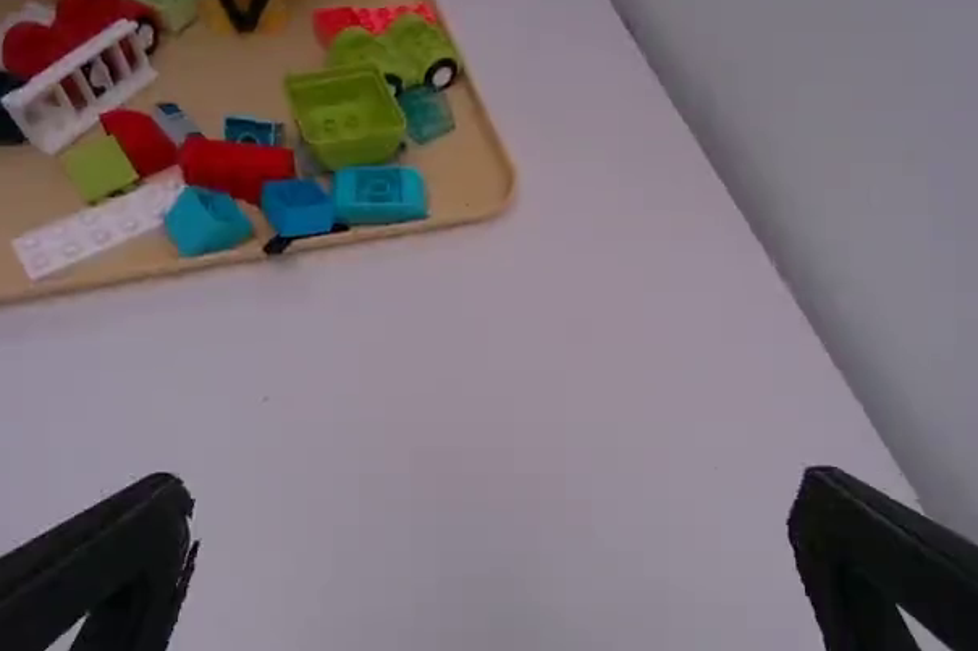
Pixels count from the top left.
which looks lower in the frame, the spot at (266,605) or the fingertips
The spot at (266,605).

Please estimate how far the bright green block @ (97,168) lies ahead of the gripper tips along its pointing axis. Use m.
About 0.290 m.

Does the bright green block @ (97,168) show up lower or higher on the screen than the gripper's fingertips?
Higher.

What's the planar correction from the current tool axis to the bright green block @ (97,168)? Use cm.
Left: 23.4 cm, down: 3.3 cm.

